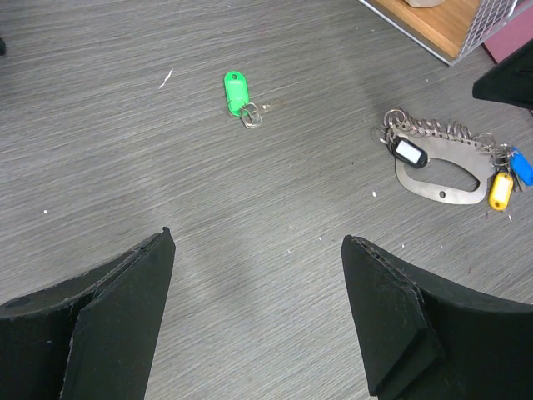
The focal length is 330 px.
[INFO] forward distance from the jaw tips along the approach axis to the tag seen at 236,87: 21.5 cm.
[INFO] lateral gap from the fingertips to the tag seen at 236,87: 2.6 cm to the left.
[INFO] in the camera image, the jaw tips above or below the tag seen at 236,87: Below.
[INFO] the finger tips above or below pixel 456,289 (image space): Above.
